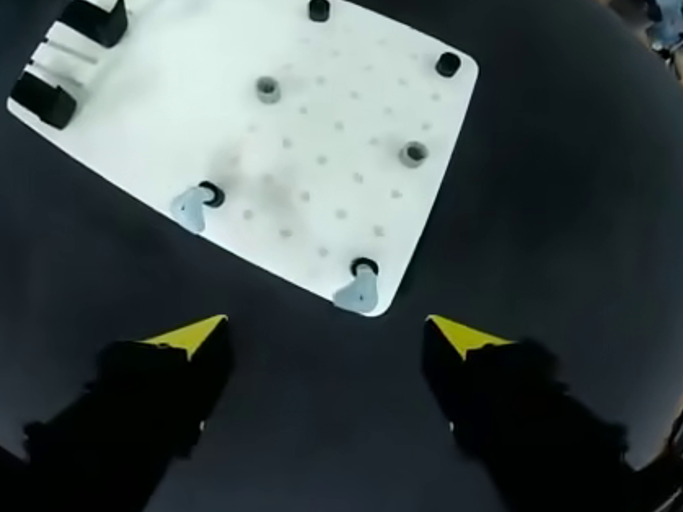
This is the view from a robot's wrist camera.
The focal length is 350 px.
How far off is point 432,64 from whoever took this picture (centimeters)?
17.2
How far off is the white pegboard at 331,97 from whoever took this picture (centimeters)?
16.7
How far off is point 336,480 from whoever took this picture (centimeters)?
17.1
